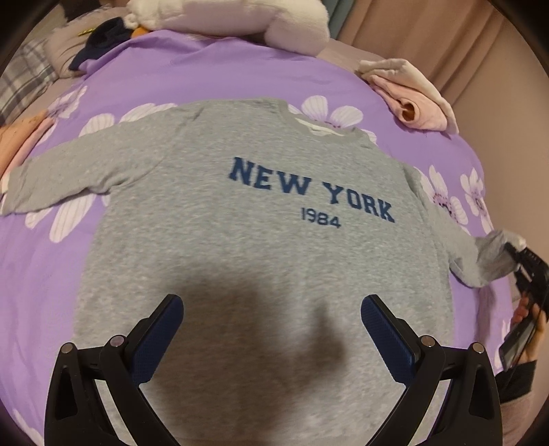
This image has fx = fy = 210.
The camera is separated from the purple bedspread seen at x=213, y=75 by 316 mm.
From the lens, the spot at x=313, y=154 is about 279 mm away.
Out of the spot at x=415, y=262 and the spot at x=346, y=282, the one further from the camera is the spot at x=415, y=262.
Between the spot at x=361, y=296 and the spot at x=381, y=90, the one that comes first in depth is the spot at x=361, y=296.
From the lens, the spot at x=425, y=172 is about 355 mm away.
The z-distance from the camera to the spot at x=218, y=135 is 246 mm.
